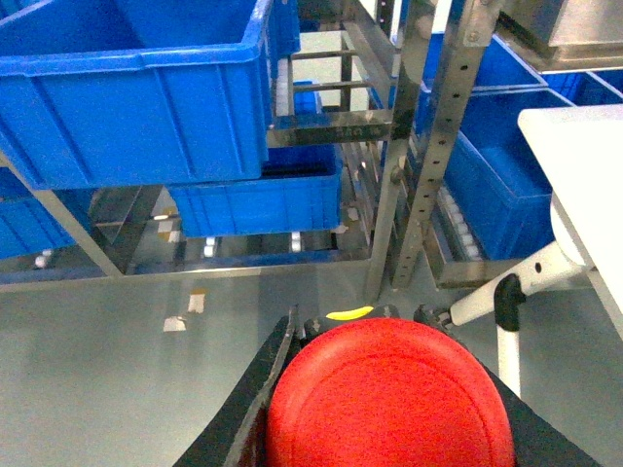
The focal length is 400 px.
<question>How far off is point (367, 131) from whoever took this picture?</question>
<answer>674 millimeters</answer>
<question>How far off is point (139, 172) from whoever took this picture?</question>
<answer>503 millimeters</answer>
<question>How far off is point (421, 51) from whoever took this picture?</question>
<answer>572 millimeters</answer>
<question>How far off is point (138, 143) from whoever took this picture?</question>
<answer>472 millimeters</answer>
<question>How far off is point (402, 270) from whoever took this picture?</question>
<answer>1106 millimeters</answer>
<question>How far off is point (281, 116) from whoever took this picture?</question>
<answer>680 millimeters</answer>
